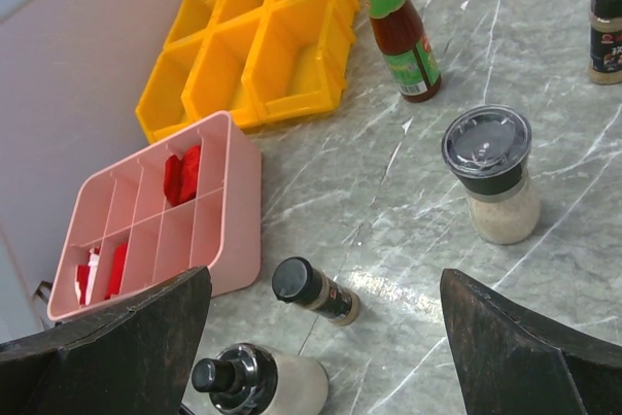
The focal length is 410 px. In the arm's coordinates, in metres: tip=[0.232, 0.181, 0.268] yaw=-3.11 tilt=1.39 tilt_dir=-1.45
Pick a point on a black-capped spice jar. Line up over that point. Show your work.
Black-capped spice jar: at (301, 284)
Where the gripper would land: (473, 373)
Error right in the picture ≈ -0.109 m
Error up in the picture ≈ 0.065 m
Picture right, in the arm's axes = (cos(yaw), sin(yaw)) = (cos(-3.11), sin(-3.11)) = (-1.000, -0.032)
Picture up, in the arm's axes = (-sin(yaw), cos(yaw)) = (0.032, -1.000)
Move = error right * picture right + error up * picture up = -0.109 * (-1.000, -0.032) + 0.065 * (0.032, -1.000) = (0.111, -0.062) m
Goal = tip + move = (0.232, 0.181) + (0.111, -0.062) = (0.343, 0.119) m
Length of the move = sqrt(0.111^2 + (-0.062)^2) = 0.127 m
Lined up before moving (within 0.02 m)? 0.127 >= 0.02, so no
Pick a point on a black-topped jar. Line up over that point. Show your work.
Black-topped jar: at (486, 143)
Where the gripper would land: (473, 373)
Error right in the picture ≈ 0.058 m
Error up in the picture ≈ 0.135 m
Picture right, in the arm's axes = (cos(yaw), sin(yaw)) = (cos(-3.11), sin(-3.11)) = (-1.000, -0.032)
Picture up, in the arm's axes = (-sin(yaw), cos(yaw)) = (0.032, -1.000)
Move = error right * picture right + error up * picture up = 0.058 * (-1.000, -0.032) + 0.135 * (0.032, -1.000) = (-0.054, -0.137) m
Goal = tip + move = (0.232, 0.181) + (-0.054, -0.137) = (0.178, 0.044) m
Length of the move = sqrt((-0.054)^2 + (-0.137)^2) = 0.147 m
Lined up before moving (within 0.02 m)? 0.147 >= 0.02, so no
